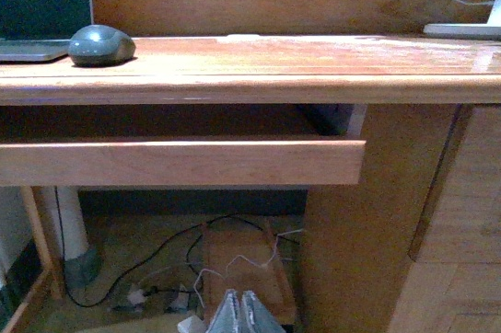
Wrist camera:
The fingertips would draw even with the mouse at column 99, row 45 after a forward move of 14.3 inches.
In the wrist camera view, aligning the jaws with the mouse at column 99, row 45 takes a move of 5.0 inches to the left and 1.5 inches up.
